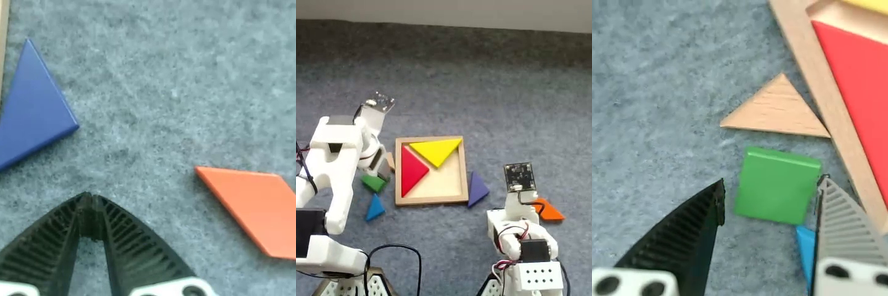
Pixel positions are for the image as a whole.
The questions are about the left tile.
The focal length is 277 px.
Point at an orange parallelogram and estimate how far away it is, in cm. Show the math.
Location: (258, 209)
Endpoints: (236, 222), (285, 181)
Size in the image = √((285 - 236)² + (222 - 181)²) = 64 px
Physical size ≈ 2.7 cm
Distance = focal length × physical size / size in the image = 277 × 2.7 / 64 = 11.7 cm
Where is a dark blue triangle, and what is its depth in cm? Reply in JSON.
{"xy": [27, 111], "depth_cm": 12.3}
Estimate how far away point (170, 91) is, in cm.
13.5
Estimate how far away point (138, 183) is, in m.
0.13
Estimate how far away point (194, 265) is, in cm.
12.7
